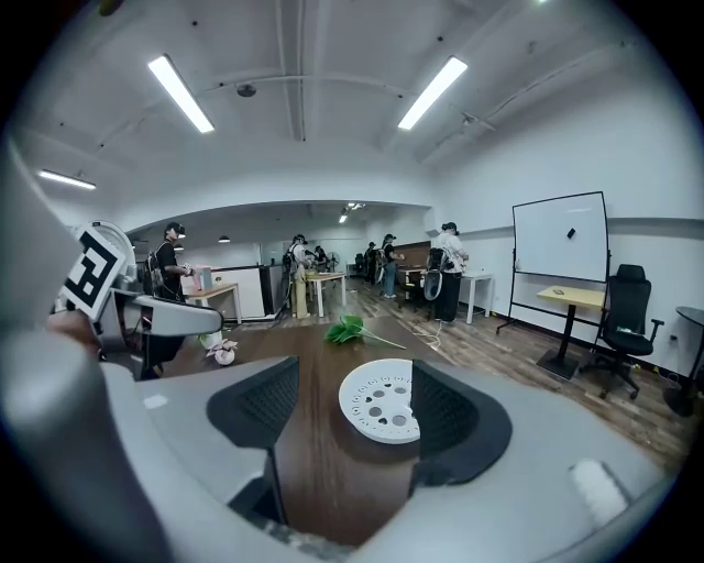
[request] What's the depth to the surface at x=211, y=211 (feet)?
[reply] 7.9 ft
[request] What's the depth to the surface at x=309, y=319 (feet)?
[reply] 9.3 ft
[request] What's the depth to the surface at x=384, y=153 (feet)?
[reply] 9.2 ft
